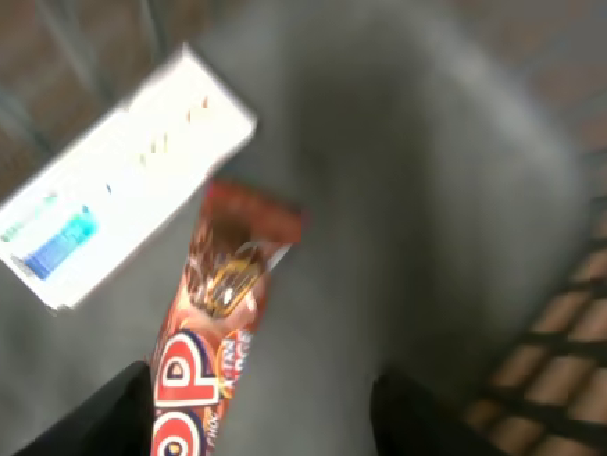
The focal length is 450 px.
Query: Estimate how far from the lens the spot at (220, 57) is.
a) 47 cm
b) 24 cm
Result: b
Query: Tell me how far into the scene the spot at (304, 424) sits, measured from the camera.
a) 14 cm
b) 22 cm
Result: b
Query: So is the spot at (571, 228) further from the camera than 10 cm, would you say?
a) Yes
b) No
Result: a
